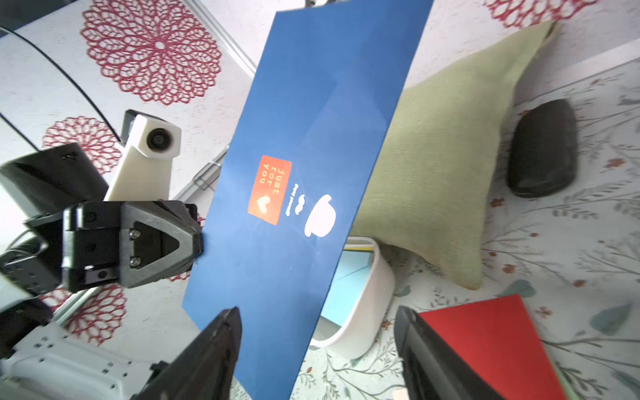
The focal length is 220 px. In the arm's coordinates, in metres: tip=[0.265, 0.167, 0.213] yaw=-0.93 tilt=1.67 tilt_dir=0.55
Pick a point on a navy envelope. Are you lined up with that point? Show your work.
Navy envelope: pixel (304, 173)
Where the gripper would land if lowered straight down: below the image
Gap right in the image ≈ 0.027 m
Gap up in the image ≈ 0.055 m
Image right, in the arm's axes = (cos(yaw), sin(yaw)) = (cos(-0.93), sin(-0.93)) = (0.598, -0.802)
Image up, in the arm's axes = (-sin(yaw), cos(yaw)) = (0.802, 0.598)
Move = gap right · image right + gap up · image up = 0.027 · (0.598, -0.802) + 0.055 · (0.802, 0.598) = (0.060, 0.011) m
Goal = tip + move = (0.265, 0.167) + (0.060, 0.011) = (0.325, 0.178) m
Distance to move = √(0.060² + 0.011²) = 0.061 m
Lined up (within 0.02 m)? 0.061 ≥ 0.02, so no
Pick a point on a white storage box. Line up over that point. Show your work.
White storage box: pixel (373, 294)
Where the gripper would land if lowered straight down: below the image
Gap right in the image ≈ -0.038 m
Gap up in the image ≈ 0.169 m
Image right, in the arm's axes = (cos(yaw), sin(yaw)) = (cos(-0.93), sin(-0.93)) = (0.598, -0.802)
Image up, in the arm's axes = (-sin(yaw), cos(yaw)) = (0.802, 0.598)
Move = gap right · image right + gap up · image up = -0.038 · (0.598, -0.802) + 0.169 · (0.802, 0.598) = (0.113, 0.132) m
Goal = tip + move = (0.265, 0.167) + (0.113, 0.132) = (0.378, 0.299) m
Distance to move = √(0.113² + 0.132²) = 0.174 m
Lined up to begin with (within 0.02 m)? 0.174 ≥ 0.02, so no
